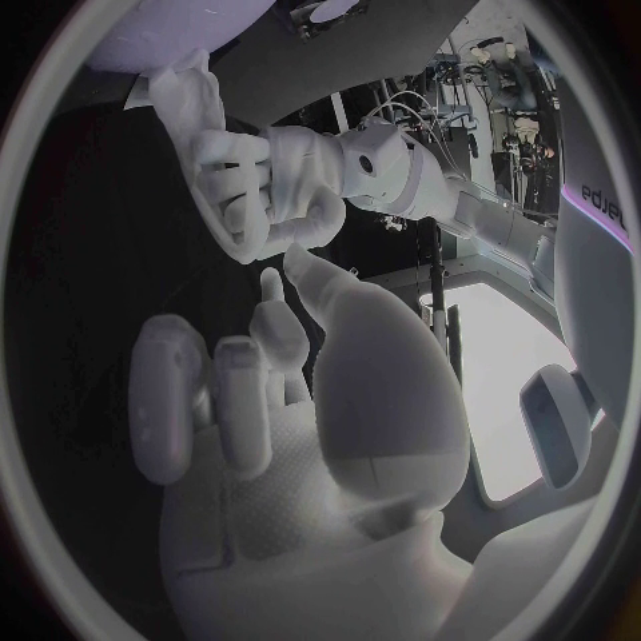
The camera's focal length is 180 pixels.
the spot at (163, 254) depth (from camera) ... 17.1 in.
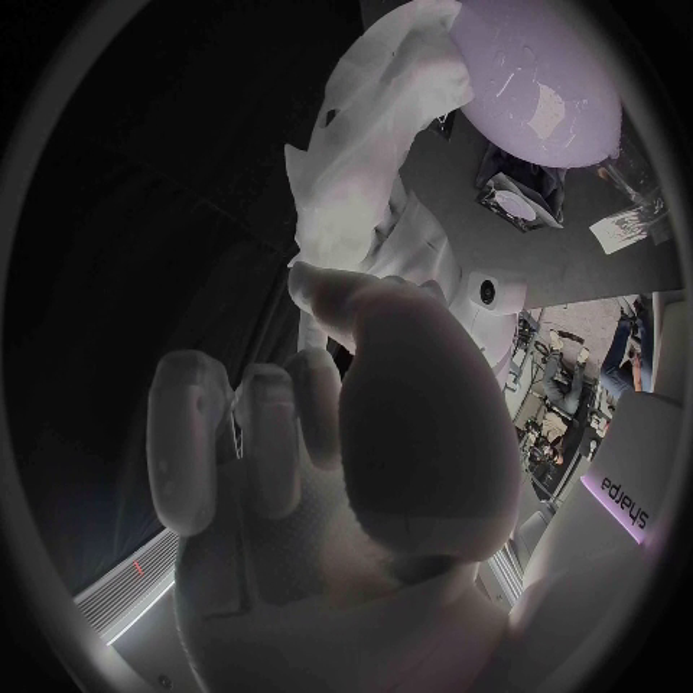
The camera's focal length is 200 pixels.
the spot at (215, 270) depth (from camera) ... 19.3 in.
